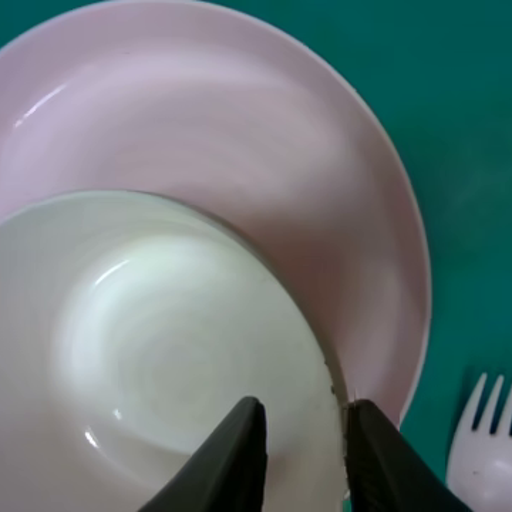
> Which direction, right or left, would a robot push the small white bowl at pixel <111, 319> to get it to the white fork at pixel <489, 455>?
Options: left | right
right
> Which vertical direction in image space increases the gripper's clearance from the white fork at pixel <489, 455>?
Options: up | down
up
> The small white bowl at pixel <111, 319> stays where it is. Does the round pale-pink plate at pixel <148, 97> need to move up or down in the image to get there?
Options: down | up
down
